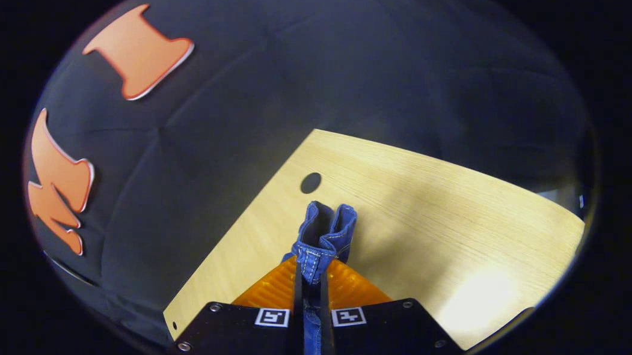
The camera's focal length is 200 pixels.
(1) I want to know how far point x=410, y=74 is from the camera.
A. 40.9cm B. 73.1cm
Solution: A.
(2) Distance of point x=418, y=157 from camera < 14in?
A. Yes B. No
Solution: A.
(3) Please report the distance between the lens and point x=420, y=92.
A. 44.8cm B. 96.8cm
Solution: A.
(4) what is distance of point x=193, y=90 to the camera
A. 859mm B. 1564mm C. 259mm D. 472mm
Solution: C.
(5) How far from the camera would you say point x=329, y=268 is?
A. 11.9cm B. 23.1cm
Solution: A.
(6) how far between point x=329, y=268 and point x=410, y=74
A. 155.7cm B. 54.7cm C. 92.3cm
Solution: B.
